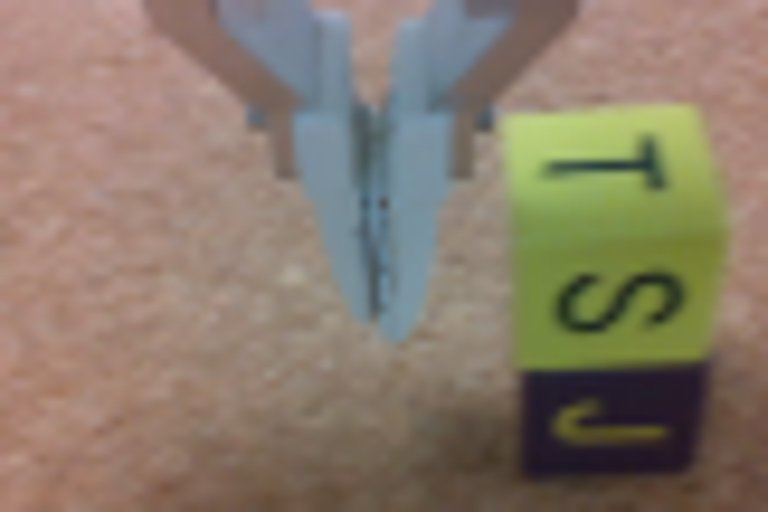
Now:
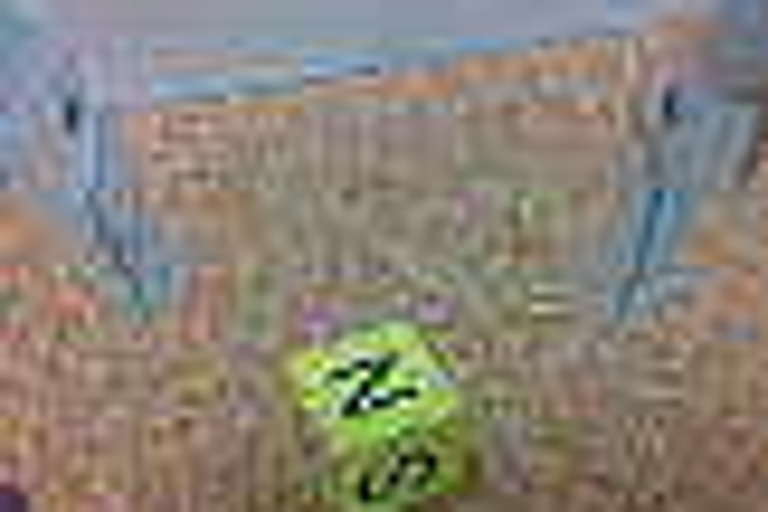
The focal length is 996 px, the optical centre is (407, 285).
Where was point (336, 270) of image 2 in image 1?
out of view
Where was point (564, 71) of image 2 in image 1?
out of view
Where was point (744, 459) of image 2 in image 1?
out of view
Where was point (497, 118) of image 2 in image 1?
out of view
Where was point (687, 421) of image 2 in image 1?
out of view
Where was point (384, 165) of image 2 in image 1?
out of view
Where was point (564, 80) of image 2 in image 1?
out of view
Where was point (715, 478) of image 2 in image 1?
out of view
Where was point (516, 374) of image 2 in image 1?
out of view
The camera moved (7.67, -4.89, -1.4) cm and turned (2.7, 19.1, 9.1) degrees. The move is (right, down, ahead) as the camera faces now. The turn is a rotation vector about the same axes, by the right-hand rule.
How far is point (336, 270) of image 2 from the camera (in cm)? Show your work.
Same point in image 1: out of view, so can't triangulate
Depth: about 34.8 cm
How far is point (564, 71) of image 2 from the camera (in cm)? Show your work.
Same point in image 1: out of view, so can't triangulate
Depth: about 44.2 cm
